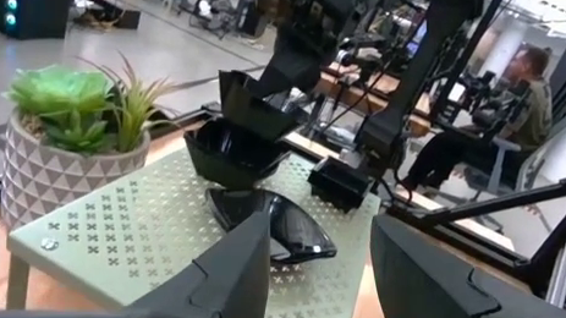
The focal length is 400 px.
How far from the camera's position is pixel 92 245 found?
0.858 feet

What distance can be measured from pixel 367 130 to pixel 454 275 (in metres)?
0.695

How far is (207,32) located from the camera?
5.409 m

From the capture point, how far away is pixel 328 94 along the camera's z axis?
1855mm

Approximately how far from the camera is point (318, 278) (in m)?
0.313

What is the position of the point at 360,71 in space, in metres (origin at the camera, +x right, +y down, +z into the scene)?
(0.390, -0.442, 2.001)

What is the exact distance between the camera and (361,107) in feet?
6.007

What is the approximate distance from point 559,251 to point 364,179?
1.634 feet

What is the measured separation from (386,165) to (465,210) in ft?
0.569

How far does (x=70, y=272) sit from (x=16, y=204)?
0.197 metres

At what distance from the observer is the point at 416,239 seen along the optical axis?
0.287ft

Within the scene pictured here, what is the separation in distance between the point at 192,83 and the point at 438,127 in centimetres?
234.7

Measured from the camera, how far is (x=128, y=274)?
0.827 feet

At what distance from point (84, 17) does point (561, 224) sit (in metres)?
4.581

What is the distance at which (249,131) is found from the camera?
42.1 cm

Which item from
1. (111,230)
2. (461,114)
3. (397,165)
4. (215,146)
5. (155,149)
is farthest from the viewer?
(461,114)

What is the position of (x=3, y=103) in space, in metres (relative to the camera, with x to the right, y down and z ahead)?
(-1.558, -0.310, 2.225)

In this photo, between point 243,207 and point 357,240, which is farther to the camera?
point 357,240

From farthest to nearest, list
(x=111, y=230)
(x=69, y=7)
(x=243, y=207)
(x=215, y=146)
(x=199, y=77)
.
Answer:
(x=199, y=77), (x=69, y=7), (x=215, y=146), (x=243, y=207), (x=111, y=230)

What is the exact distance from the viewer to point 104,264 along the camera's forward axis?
25.2 cm

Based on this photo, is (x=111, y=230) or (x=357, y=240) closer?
(x=111, y=230)

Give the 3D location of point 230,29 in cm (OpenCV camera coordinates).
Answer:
(-74.5, -183.4, 567.6)
